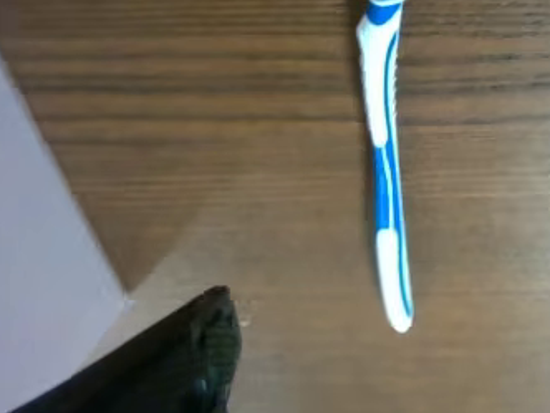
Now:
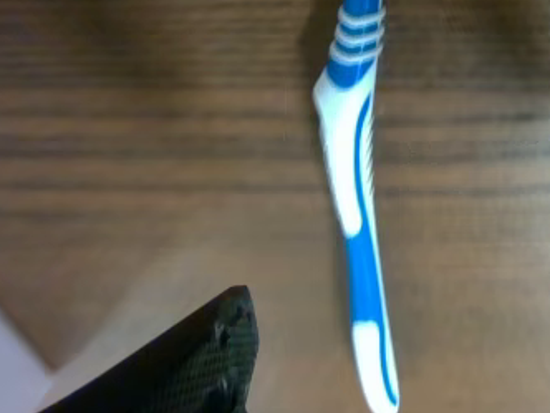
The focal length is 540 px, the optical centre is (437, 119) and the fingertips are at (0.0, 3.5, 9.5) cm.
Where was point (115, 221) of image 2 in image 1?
[196, 148]
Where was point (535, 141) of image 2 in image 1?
[517, 78]
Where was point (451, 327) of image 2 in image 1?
[455, 246]
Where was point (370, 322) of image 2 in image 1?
[390, 230]
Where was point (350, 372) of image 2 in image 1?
[373, 280]
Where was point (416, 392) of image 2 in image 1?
[427, 310]
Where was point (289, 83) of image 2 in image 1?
[335, 31]
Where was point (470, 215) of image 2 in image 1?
[470, 142]
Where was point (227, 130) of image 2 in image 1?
[290, 68]
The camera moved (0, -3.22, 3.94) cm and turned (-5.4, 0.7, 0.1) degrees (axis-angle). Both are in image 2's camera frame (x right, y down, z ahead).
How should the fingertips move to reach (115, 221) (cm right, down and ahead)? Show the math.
Same point in image 1: (196, 148)
Lens distortion: small
Corrected for the turn = (196, 148) rotated by (5.4, -0.7, -0.1) degrees = (188, 98)
Disparity in y = 98 - 221 = -123 px
Pixels from centre = 98 - 119 = -21 px
Depth = (focal length * move down - pixels from centre * move ahead) / disparity = (540 * (-3.22) - (-21) * 3.94) / (-123) = (-1738.8 - (-82.74)) / (-123) = -1656.06 / (-123) = 13.5 cm
Right of the camera ≈ -8.2 cm
Down from the camera ≈ 2.6 cm
Offset = (right, down, depth) - fingertips = (-8.2, 2.6, 13.5) - (0.0, 3.5, 9.5) = (-8.2, -0.9, 4.0) cm
Between the fingers? no
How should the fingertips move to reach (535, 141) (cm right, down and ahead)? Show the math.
Same point in image 1: (517, 78)
Lens distortion: small
Corrected for the turn = (517, 78) rotated by (5.4, -0.7, -0.1) degrees = (511, 26)
Disparity in y = 26 - 141 = -115 px
Pixels from centre = 26 - 119 = -93 px
Depth = (focal length * move down - pixels from centre * move ahead) / disparity = (540 * (-3.22) - (-93) * 3.94) / (-115) = (-1738.8 - (-366.42)) / (-115) = -1372.38 / (-115) = 11.9 cm
Right of the camera = (x - centre x) * depth / focal length = (535 - 437) * 11.9 / 540 = 2.2 cm
Down from the camera = (y - centre y) * depth / focal length = (141 - 119) * 11.9 / 540 = 0.5 cm
Offset = (right, down, depth) - fingertips = (2.2, 0.5, 11.9) - (0.0, 3.5, 9.5) = (2.2, -3.0, 2.4) cm
Between the fingers? no
